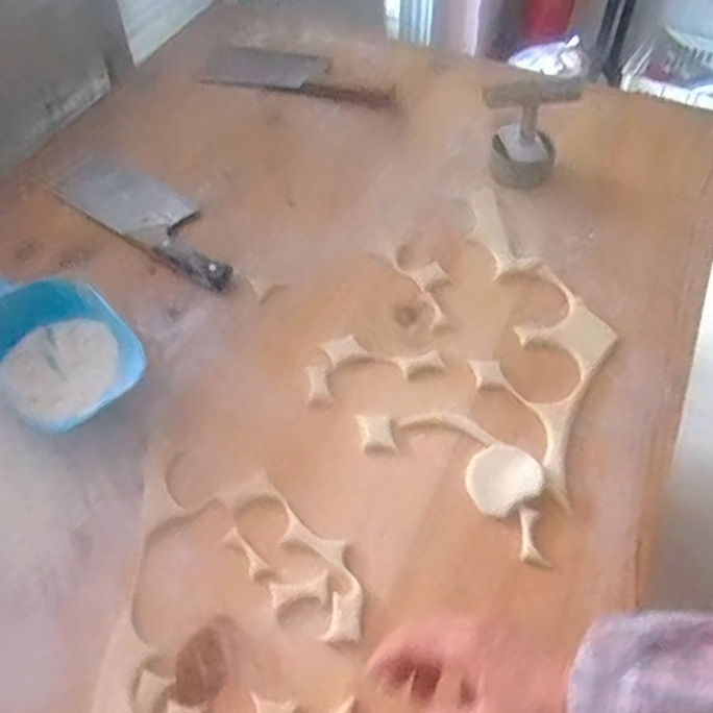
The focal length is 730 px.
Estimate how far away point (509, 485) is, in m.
0.594
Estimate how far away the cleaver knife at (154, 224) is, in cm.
80.2
